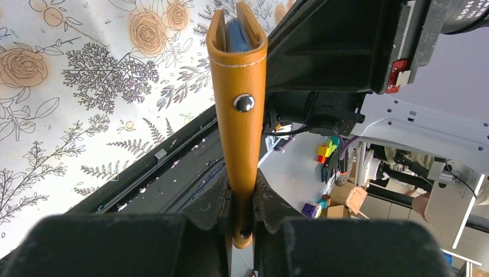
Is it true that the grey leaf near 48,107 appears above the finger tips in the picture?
Yes.
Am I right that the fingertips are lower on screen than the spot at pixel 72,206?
No.
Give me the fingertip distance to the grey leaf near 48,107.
16.1 cm in a straight line.
